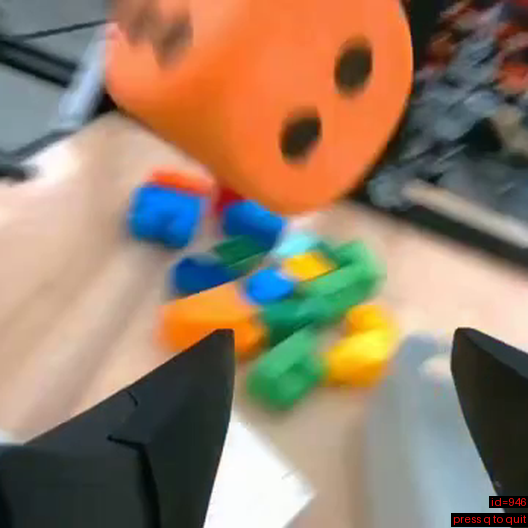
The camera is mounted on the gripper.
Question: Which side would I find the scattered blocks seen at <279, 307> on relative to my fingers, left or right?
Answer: left

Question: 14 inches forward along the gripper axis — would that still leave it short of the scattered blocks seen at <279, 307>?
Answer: no

